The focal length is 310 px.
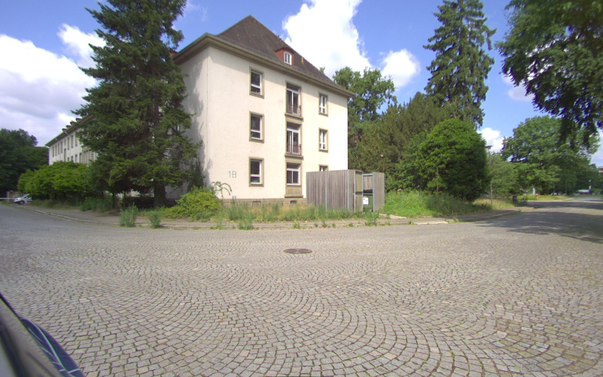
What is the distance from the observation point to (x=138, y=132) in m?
20.7

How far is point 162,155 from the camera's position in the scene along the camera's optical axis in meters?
19.5

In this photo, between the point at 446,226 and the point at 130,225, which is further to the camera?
the point at 130,225

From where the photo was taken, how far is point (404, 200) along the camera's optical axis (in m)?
20.9

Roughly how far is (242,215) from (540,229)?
515 inches

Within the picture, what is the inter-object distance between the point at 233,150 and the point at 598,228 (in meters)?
20.7

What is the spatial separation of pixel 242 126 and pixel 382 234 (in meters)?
15.9

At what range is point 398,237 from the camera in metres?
10.3

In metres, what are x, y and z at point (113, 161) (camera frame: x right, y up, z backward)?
(-10.69, 1.45, -18.27)

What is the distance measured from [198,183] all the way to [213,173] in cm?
167

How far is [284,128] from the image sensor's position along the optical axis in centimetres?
2715

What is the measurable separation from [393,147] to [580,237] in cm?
2367

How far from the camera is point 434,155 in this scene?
78.9 feet

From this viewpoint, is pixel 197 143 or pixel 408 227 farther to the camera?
pixel 197 143

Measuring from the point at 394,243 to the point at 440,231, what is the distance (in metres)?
3.64

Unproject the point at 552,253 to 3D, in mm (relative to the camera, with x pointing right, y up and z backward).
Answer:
(6197, -1548, -7590)

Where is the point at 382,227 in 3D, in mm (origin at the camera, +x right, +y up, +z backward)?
(3840, -1736, -13979)

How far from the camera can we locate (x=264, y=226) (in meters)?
14.5

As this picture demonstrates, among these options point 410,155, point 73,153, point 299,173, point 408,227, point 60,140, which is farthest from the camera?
point 60,140

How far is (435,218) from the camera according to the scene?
18.0 m

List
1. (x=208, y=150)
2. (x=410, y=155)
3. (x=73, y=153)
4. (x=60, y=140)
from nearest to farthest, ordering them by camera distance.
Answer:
(x=208, y=150), (x=410, y=155), (x=73, y=153), (x=60, y=140)

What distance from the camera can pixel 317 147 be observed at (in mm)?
30377

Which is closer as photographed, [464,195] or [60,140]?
[464,195]
